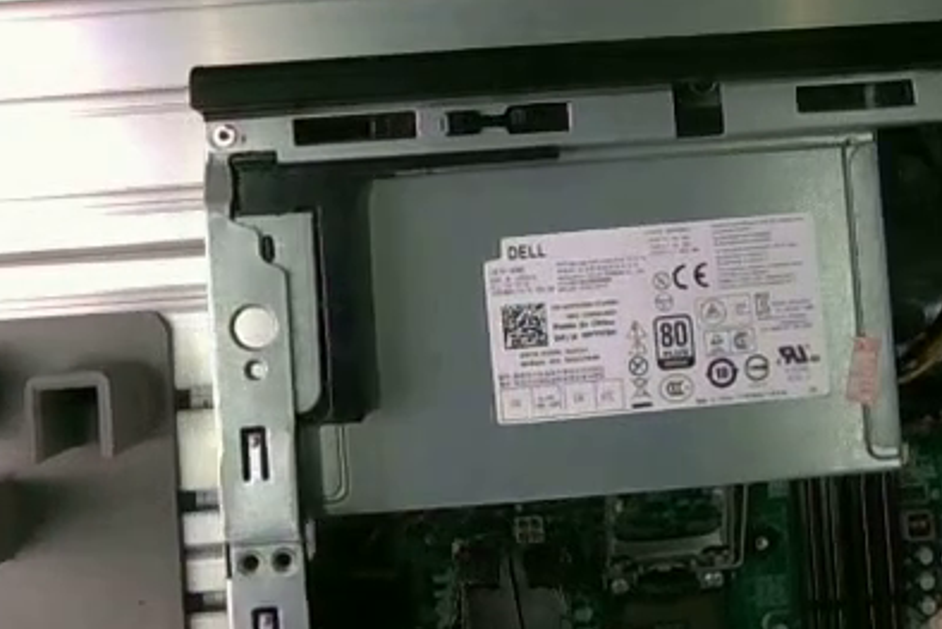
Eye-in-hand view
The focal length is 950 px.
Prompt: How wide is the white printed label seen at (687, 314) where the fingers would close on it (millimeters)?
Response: About 41 mm.

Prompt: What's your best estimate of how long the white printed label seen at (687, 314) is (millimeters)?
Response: 76 mm end to end.

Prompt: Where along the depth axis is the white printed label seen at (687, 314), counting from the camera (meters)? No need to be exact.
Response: The white printed label seen at (687, 314) sits about 0.22 m away.

